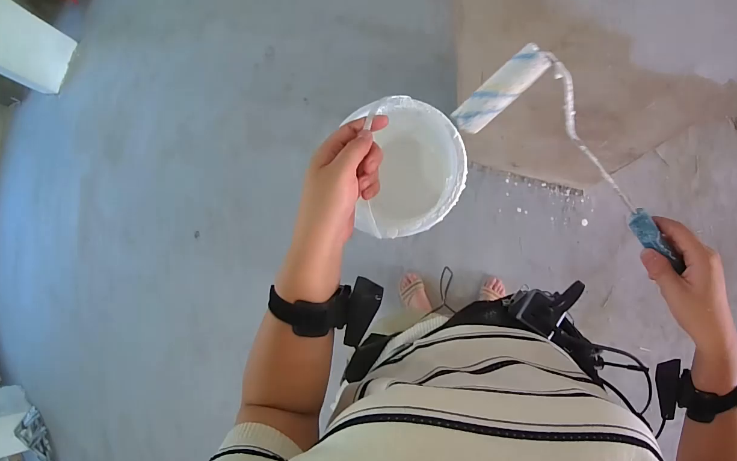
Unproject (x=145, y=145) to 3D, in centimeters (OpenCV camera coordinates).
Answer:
(-102.6, -35.3, 141.8)

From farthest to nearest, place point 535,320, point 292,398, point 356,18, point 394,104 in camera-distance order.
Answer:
point 356,18
point 394,104
point 535,320
point 292,398

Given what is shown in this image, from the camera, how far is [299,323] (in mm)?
336

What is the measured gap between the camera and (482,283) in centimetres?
132.0

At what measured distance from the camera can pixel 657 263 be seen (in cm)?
25.7

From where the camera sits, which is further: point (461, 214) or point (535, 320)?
point (461, 214)

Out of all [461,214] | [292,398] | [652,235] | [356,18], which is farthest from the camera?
[356,18]

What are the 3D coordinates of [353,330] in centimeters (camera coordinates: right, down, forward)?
(-1.8, 10.0, 36.6)

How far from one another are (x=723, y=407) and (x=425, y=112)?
0.496 m

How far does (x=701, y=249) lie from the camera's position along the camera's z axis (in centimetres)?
22.4

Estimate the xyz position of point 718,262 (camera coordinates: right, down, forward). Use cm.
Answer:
(30.1, 3.5, 21.6)

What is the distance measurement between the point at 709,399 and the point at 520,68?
37.3cm

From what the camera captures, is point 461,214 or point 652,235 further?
point 461,214

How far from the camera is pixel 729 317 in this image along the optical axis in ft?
0.675

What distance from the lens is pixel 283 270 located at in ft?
1.087

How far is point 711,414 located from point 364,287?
15.08 inches

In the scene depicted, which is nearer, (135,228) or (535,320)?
(535,320)

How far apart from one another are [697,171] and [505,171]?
918mm

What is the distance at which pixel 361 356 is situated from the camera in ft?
1.522

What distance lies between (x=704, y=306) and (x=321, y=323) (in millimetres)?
352

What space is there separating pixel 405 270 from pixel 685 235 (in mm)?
1182

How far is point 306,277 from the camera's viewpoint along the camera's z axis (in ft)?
1.067

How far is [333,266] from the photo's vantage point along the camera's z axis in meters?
0.342
